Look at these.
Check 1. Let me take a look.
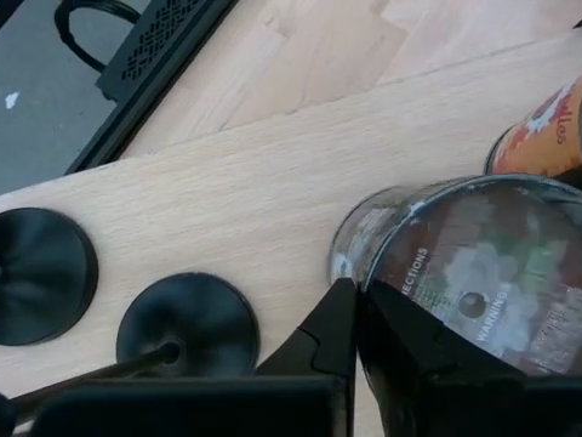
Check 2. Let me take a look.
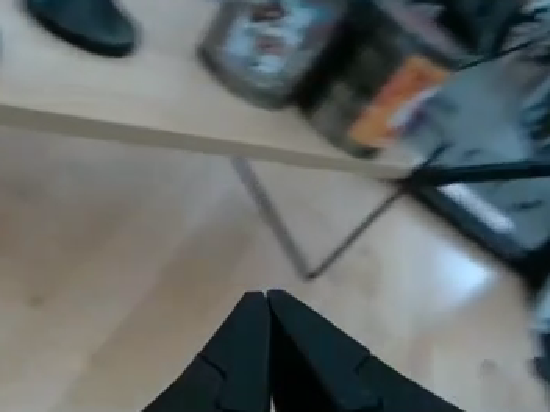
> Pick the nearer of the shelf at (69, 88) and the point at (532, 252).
shelf at (69, 88)
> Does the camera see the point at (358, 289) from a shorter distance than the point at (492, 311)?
yep
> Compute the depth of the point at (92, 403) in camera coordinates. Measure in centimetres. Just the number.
27.8
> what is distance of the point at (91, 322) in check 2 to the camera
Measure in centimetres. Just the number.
31.6
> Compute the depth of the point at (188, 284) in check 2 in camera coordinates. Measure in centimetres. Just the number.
39.0
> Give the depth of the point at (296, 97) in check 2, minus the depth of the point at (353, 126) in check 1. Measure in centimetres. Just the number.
8.7
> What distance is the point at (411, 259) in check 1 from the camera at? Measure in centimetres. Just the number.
12.3
